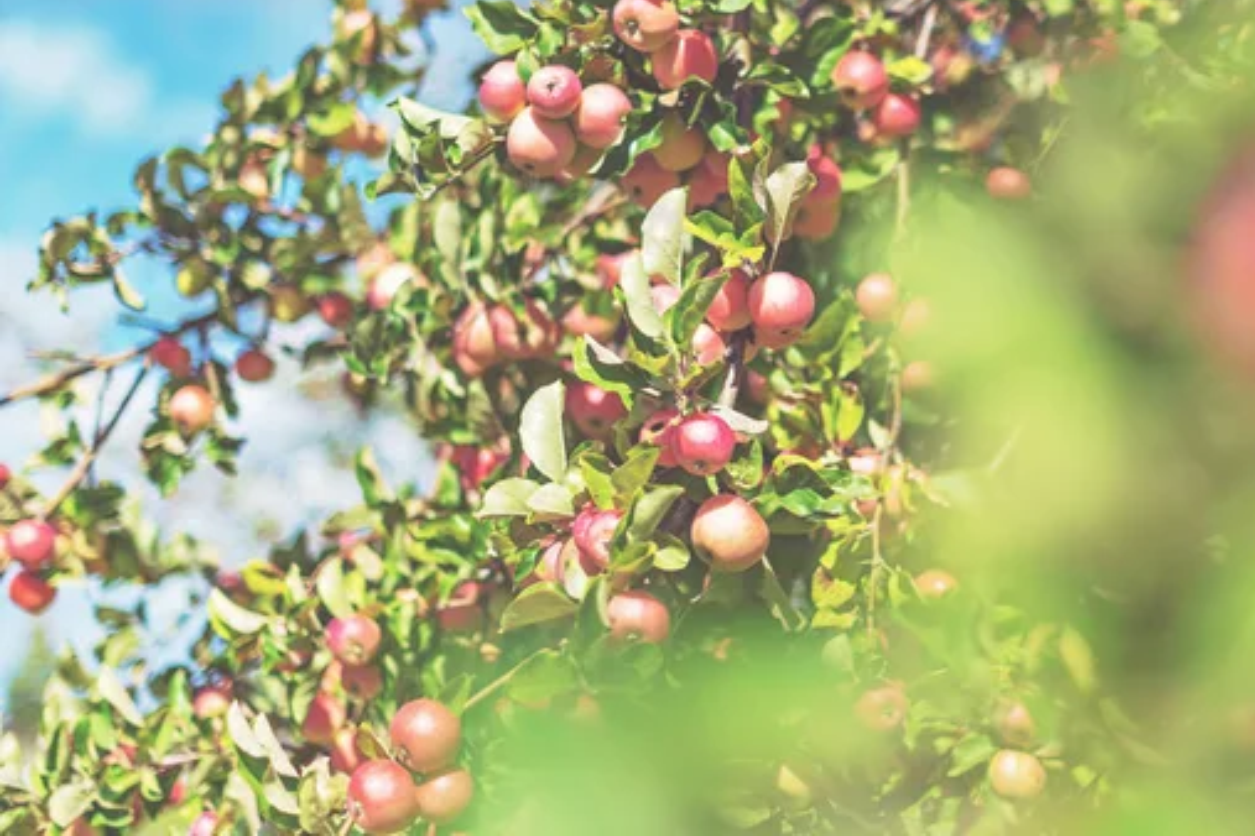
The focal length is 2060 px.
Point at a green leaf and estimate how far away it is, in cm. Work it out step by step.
Pixel: (545, 431)
Opposite edges: (543, 387), (550, 478)
Apparent span = sqrt((550 - 543)^2 + (478 - 387)^2) = 91 px
True span: about 6.7 cm
Distance from the camera = focal length * true span / apparent span = 2060 * 6.7 / 91 = 151.7 cm
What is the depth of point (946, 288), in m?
0.66
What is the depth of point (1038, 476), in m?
0.66
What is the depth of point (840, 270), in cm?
187.2
